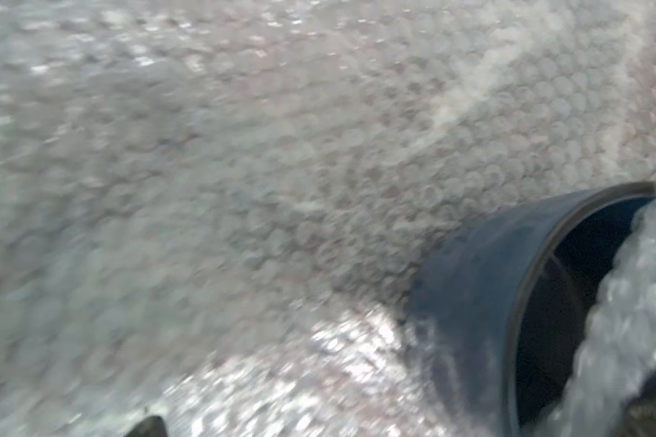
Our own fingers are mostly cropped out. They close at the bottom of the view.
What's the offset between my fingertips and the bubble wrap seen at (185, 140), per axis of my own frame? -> Travel 73 millimetres left, 23 millimetres up and 93 millimetres forward.
